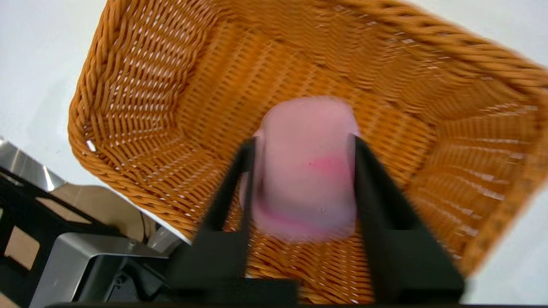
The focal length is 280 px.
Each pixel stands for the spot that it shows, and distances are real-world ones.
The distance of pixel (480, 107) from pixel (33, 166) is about 45cm.
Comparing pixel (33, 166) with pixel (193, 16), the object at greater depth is pixel (33, 166).
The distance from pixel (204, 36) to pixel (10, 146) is 27cm.
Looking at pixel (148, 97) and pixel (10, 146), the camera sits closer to pixel (148, 97).
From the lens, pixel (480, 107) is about 20cm away.
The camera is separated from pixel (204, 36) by 27cm.
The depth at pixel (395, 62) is 20cm.
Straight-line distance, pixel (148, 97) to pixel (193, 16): 8cm.
